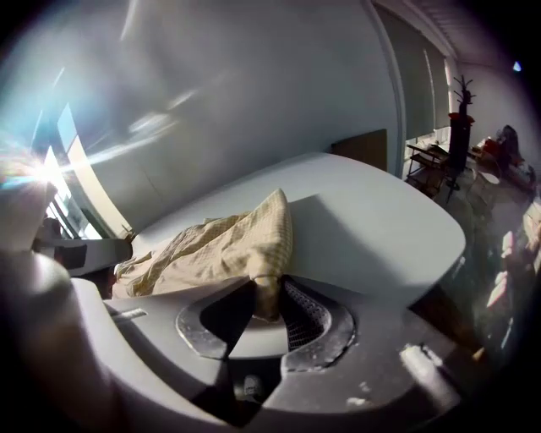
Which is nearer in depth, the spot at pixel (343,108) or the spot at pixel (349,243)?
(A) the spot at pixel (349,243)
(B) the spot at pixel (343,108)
(A) the spot at pixel (349,243)
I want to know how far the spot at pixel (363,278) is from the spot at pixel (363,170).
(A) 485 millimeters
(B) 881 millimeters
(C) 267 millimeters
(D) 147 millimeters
(C) 267 millimeters
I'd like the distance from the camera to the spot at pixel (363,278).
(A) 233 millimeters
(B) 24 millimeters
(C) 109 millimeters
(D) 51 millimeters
(C) 109 millimeters
